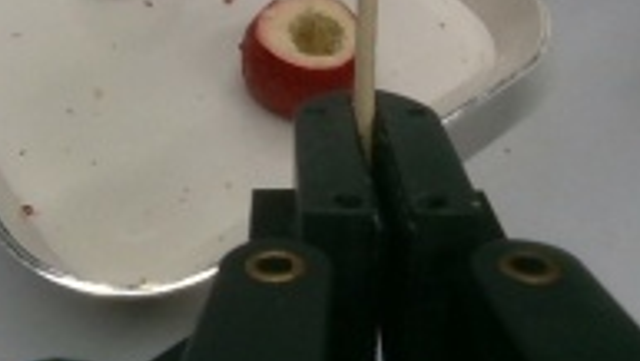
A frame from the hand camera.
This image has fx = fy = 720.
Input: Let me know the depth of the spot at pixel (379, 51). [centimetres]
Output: Its depth is about 19.4 cm.
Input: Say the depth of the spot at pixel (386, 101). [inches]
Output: Looks like 3.8 in.
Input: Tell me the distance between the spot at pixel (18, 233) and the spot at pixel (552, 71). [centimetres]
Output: approx 14.7 cm
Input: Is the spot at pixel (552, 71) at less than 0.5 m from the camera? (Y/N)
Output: Y.
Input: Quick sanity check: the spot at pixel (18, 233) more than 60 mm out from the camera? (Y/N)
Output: Y.
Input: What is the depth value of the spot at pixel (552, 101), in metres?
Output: It's roughly 0.199 m from the lens.
